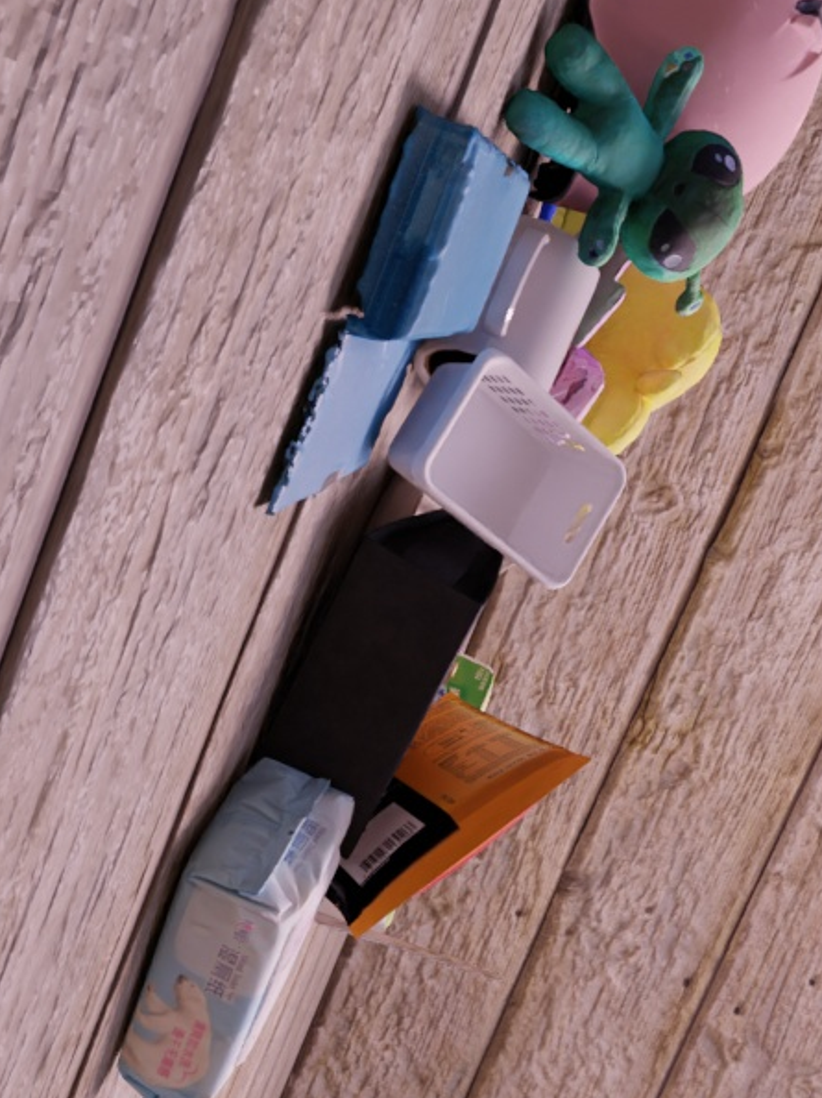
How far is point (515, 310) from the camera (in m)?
0.881
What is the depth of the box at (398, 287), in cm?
75.9
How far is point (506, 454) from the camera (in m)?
0.869
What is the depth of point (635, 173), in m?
0.890
